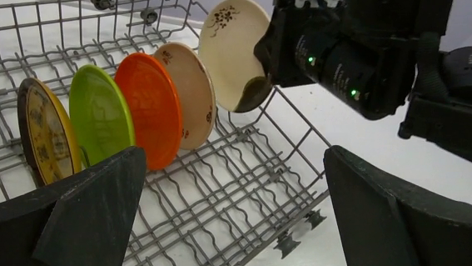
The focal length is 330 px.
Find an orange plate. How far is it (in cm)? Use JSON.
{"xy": [146, 86], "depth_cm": 40.9}
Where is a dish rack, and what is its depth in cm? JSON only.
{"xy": [231, 197], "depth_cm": 46.5}
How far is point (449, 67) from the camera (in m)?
0.230
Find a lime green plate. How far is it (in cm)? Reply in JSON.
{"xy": [100, 115], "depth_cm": 38.9}
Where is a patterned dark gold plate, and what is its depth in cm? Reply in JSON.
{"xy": [52, 153], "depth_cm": 37.0}
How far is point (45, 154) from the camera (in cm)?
37.7
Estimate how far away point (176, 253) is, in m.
0.391
